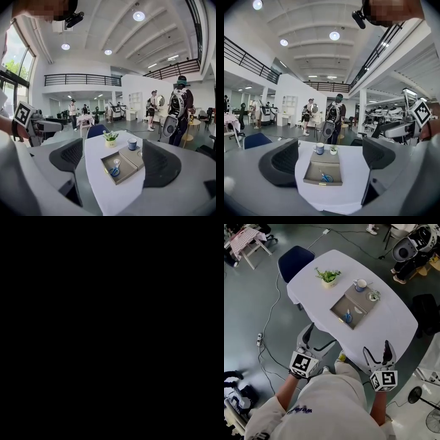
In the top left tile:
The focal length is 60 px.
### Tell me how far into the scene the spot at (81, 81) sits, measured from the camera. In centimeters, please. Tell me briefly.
Roughly 433 centimeters from the viewpoint.

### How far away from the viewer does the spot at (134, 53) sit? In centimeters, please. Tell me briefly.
It's 471 centimeters away.

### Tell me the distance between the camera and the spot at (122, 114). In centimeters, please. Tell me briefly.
Close to 484 centimeters.

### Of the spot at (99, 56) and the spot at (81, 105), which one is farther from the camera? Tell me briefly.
That would be the spot at (81, 105).

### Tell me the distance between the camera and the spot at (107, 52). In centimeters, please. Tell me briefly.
About 371 centimeters.

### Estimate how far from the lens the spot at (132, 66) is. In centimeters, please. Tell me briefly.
The camera is 618 centimeters from the spot at (132, 66).

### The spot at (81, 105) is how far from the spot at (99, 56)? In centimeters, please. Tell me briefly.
About 539 centimeters, straight-line.

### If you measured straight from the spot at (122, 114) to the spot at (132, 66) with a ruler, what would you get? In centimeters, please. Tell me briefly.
Close to 563 centimeters.

